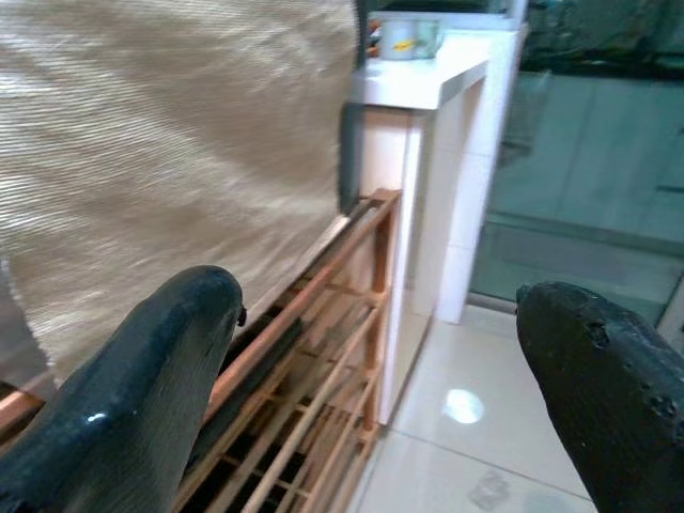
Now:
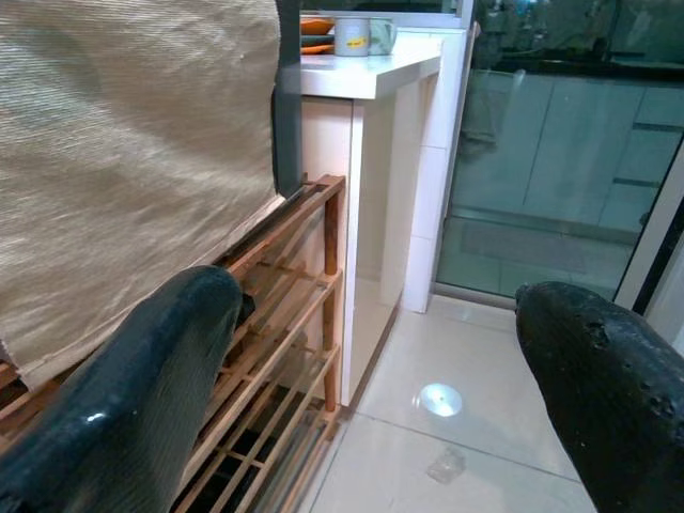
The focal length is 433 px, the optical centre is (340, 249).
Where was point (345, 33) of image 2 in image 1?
[392, 35]
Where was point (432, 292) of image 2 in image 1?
[466, 302]
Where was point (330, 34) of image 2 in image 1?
[375, 36]
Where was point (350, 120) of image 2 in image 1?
[405, 131]
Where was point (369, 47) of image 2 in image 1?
[415, 50]
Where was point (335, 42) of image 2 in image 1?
[380, 44]
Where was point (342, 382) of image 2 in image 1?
[382, 399]
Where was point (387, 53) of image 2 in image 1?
[432, 57]
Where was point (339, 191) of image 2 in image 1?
[393, 206]
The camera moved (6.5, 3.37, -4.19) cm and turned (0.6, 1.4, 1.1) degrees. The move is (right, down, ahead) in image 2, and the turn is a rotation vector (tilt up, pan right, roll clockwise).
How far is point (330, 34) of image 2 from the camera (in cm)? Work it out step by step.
In image 1: (375, 36)
Lens distortion: small
Without the rotation = (375, 36) rotated by (-0.6, -1.4, -1.1) degrees = (360, 41)
Disparity in x = 360 − 330 = 30 px
Pixels from centre = 360 − 340 = 20 px
Depth = (focal length × move right − pixels from centre × move ahead) / disparity = (433 × 6.5 − 20 × (-4.19)) / 30 = (2814.5 − (-83.8)) / 30 = 2898.3 / 30 = 96.6 cm
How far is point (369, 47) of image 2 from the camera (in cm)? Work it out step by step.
In image 1: (415, 50)
Lens distortion: small
Without the rotation = (415, 50) rotated by (-0.6, -1.4, -1.1) degrees = (400, 55)
Disparity in x = 400 − 369 = 31 px
Pixels from centre = 400 − 340 = 60 px
Depth = (focal length × move right − pixels from centre × move ahead) / disparity = (433 × 6.5 − 60 × (-4.19)) / 31 = (2814.5 − (-251.4)) / 31 = 3065.9 / 31 = 98.9 cm
